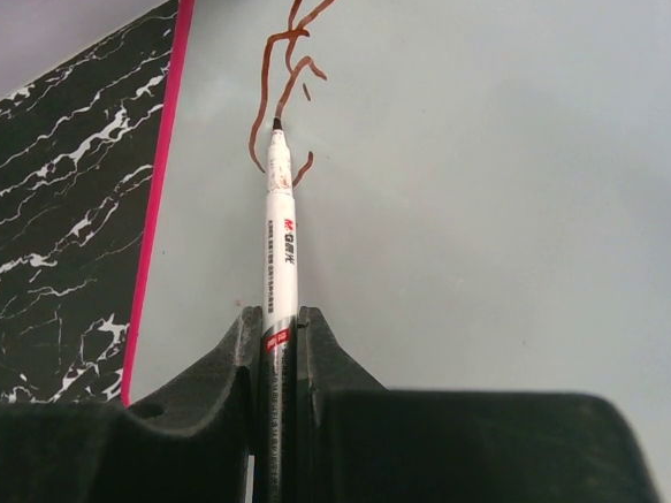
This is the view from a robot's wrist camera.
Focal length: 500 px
For this image, determine the depth of point (0, 128). Measure in cm. A rough figure will do. Tell me briefly.
Answer: It's about 41 cm away.
For this image, determine the depth of point (39, 50). Measure in cm. A rough figure will do. Tell me briefly.
Answer: It's about 45 cm away.
For this image, determine the depth of point (85, 264). Measure in cm. A rough figure will do. Tell me briefly.
Answer: It's about 35 cm away.
For this image, determine the depth of point (318, 268). Measure in cm. A rough figure will do. Tell me briefly.
Answer: It's about 19 cm away.
For this image, determine the depth of point (441, 379). Measure in cm. A rough figure will do. Tell me briefly.
Answer: It's about 18 cm away.
For this image, determine the depth of point (340, 193). Measure in cm. A rough figure will do. Tell me briefly.
Answer: It's about 17 cm away.
Depth estimate for point (320, 321), please. Measure in cm. A rough figure will do. Tell me briefly.
Answer: 13 cm.
Please give distance of point (39, 50) from point (340, 193). Measure in cm. A rough figure will do. Tell me briefly.
Answer: I get 42 cm.
